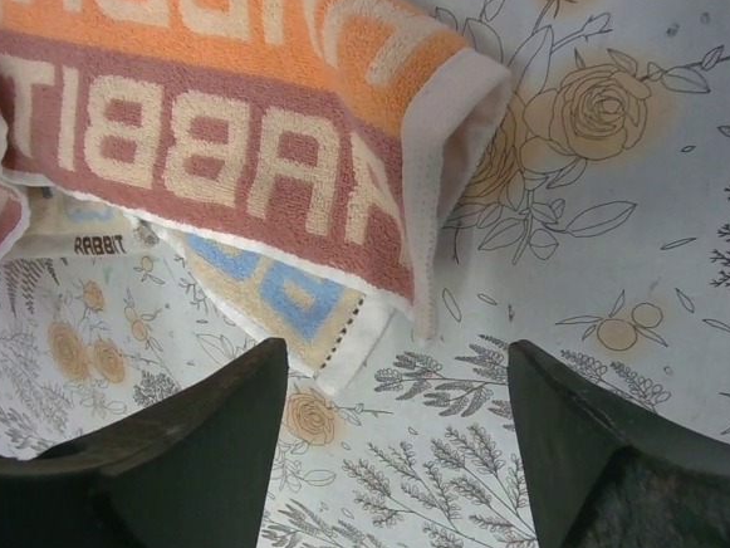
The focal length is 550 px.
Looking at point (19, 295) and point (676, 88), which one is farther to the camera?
point (19, 295)

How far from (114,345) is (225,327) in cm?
9.4

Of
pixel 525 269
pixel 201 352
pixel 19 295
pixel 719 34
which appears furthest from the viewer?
pixel 19 295

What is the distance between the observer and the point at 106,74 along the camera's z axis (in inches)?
8.83

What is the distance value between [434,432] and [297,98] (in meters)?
0.135

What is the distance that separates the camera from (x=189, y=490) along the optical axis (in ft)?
0.267

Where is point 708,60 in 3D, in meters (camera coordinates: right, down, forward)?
(0.088, -0.054, 0.134)

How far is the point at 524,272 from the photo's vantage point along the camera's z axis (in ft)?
0.573

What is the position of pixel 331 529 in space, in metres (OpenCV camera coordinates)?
(-0.016, 0.122, 0.259)

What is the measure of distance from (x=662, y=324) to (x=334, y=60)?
12.4 centimetres

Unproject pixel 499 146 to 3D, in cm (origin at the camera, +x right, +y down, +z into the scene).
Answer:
(4.2, -4.0, 16.9)

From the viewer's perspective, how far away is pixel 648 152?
0.146 meters

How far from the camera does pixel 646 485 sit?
0.202 ft

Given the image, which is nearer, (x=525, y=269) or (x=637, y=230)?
(x=637, y=230)

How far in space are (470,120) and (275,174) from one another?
0.077 metres

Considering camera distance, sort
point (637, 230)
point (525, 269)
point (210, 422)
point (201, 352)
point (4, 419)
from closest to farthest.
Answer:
point (210, 422)
point (637, 230)
point (525, 269)
point (201, 352)
point (4, 419)

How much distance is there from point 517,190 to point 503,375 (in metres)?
0.065

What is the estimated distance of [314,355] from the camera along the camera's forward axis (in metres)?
0.222

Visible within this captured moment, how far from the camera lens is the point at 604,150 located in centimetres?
15.2

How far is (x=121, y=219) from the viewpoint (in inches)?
10.24

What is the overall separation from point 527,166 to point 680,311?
62mm

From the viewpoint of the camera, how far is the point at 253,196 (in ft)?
0.687

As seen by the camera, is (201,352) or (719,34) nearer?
(719,34)
